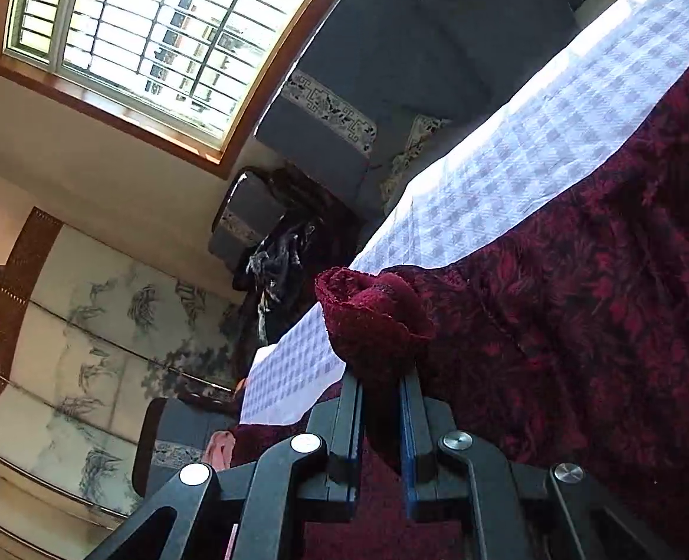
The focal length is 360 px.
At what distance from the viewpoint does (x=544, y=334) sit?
17.9 centimetres

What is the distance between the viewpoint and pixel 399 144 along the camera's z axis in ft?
3.554

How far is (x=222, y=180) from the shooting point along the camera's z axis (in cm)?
162.8

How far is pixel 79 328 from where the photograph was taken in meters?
1.613

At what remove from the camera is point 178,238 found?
6.210 ft

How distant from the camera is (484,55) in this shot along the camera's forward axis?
0.762 m

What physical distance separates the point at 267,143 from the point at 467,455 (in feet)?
4.413

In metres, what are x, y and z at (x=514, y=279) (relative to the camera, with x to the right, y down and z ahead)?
(0.106, 0.000, 0.211)

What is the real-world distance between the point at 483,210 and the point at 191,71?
1.671m

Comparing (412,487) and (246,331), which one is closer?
(412,487)

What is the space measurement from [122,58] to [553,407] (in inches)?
80.18

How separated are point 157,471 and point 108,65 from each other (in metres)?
1.945

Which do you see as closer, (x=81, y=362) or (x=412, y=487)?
(x=412, y=487)

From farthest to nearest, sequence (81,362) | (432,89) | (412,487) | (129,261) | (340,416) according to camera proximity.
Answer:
1. (129,261)
2. (81,362)
3. (432,89)
4. (340,416)
5. (412,487)

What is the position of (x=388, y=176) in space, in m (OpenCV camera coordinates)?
(0.137, -0.331, 1.129)

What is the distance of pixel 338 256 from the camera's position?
3.666 feet

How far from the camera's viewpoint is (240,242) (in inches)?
65.68

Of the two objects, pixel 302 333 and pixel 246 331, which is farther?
pixel 246 331

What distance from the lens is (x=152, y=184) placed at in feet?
5.371

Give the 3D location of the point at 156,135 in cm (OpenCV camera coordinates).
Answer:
(-89.7, -66.5, 144.5)

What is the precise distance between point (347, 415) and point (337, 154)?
1.234m

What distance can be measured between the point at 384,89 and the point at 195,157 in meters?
0.977

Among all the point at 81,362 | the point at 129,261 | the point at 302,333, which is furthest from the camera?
the point at 129,261
